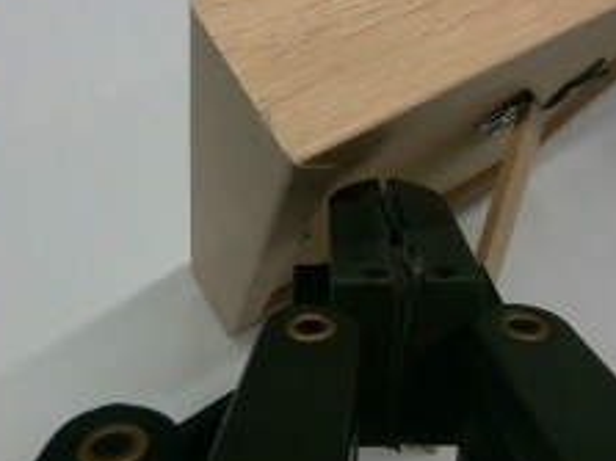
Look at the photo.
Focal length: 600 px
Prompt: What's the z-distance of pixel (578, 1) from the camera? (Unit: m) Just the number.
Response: 0.089

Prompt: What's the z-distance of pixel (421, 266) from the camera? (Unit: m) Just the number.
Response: 0.075

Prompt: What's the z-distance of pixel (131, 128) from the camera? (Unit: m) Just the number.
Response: 0.238

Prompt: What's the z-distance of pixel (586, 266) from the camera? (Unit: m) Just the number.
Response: 0.188

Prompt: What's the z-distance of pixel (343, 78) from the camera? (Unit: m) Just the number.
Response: 0.080

